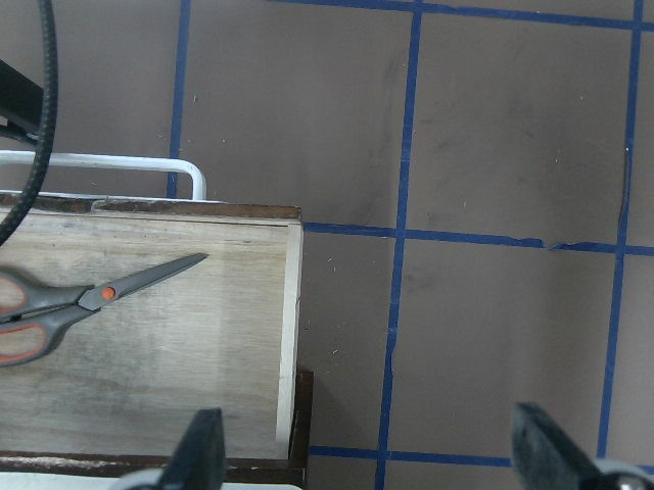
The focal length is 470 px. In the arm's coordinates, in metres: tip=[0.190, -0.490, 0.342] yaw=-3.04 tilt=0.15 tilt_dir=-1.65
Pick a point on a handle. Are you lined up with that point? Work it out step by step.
Handle: at (51, 326)
Spot straight below the gripper: (336, 314)
Offset right in the image ≈ -0.226 m
Offset up in the image ≈ 0.010 m, after correcting for the viewing angle (in raw pixels, the point is below the landing spot)
Image right, in the arm's axes = (cos(yaw), sin(yaw)) = (cos(-3.04), sin(-3.04)) = (-0.995, -0.101)
Image up, in the arm's axes = (-sin(yaw), cos(yaw)) = (0.101, -0.995)
Move = offset right · image right + offset up · image up = -0.226 · (-0.995, -0.101) + 0.010 · (0.101, -0.995) = (0.226, 0.013) m
Target = tip + move = (0.190, -0.490) + (0.226, 0.013) = (0.416, -0.477) m
Distance to move = √(0.226² + 0.013²) = 0.226 m
Lined up (within 0.02 m)? 0.226 ≥ 0.02, so no
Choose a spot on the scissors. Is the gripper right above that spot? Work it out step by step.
Scissors: at (64, 306)
Spot straight below the gripper: (336, 314)
Offset right in the image ≈ -0.217 m
Offset up in the image ≈ 0.025 m
Image right, in the arm's axes = (cos(yaw), sin(yaw)) = (cos(-3.04), sin(-3.04)) = (-0.995, -0.101)
Image up, in the arm's axes = (-sin(yaw), cos(yaw)) = (0.101, -0.995)
Move = offset right · image right + offset up · image up = -0.217 · (-0.995, -0.101) + 0.025 · (0.101, -0.995) = (0.218, -0.003) m
Target = tip + move = (0.190, -0.490) + (0.218, -0.003) = (0.408, -0.493) m
Distance to move = √(0.218² + (-0.003)²) = 0.218 m
Lined up (within 0.02 m)? 0.218 ≥ 0.02, so no
